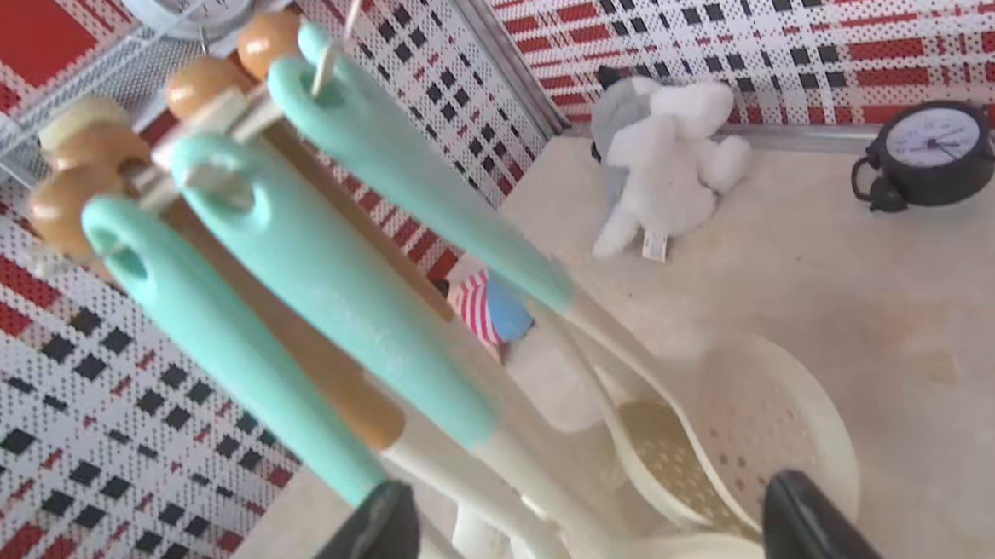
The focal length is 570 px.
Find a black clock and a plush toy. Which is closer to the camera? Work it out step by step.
Black clock: pixel (933, 159), depth: about 49.3 cm
Plush toy: pixel (655, 124), depth: about 57.8 cm
Compare the depths: 49.3 < 57.8
Answer: black clock
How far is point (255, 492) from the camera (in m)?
0.721
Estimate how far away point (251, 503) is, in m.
0.718
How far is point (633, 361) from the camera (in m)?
0.237
